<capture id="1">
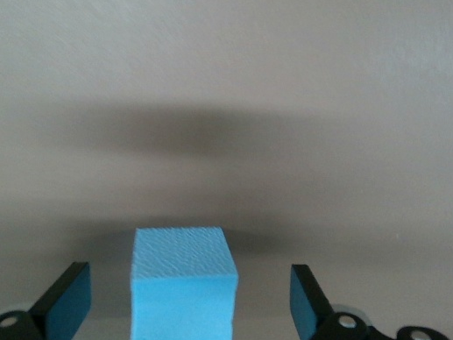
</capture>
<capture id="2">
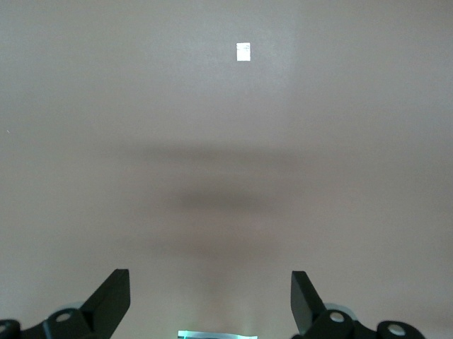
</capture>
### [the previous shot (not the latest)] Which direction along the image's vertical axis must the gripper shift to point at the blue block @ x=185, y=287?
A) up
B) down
B

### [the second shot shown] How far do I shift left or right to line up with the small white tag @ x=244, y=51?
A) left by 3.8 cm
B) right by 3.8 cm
B

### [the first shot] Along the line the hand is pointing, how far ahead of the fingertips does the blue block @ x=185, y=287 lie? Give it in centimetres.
1.9 cm

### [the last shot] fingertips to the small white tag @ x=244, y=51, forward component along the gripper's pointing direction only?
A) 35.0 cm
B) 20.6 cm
A

